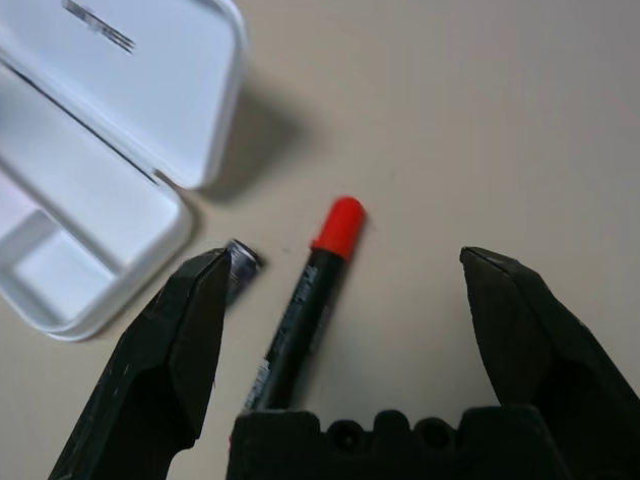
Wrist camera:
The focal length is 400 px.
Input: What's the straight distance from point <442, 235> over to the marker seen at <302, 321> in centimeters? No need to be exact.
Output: 8 cm.
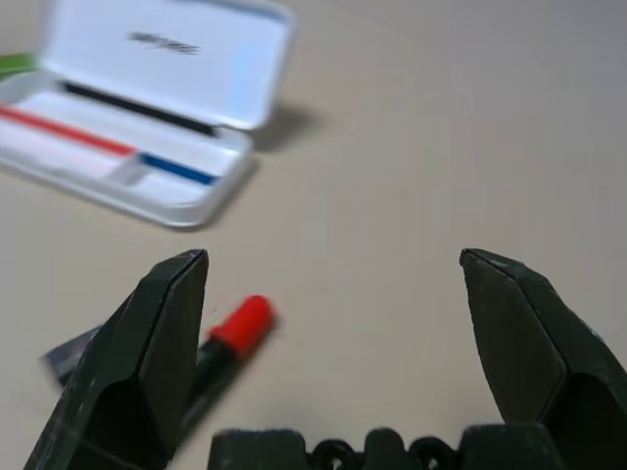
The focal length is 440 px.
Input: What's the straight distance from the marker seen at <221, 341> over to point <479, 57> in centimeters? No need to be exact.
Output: 47 cm.
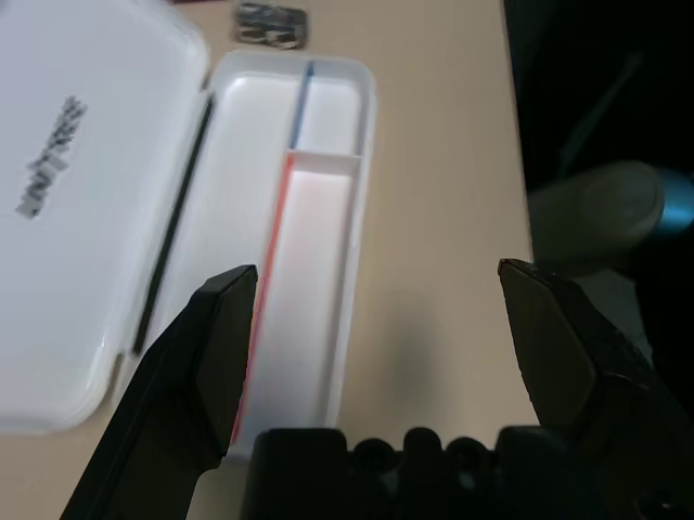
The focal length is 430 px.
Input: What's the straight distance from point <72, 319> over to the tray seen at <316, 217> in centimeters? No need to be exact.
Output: 11 cm.
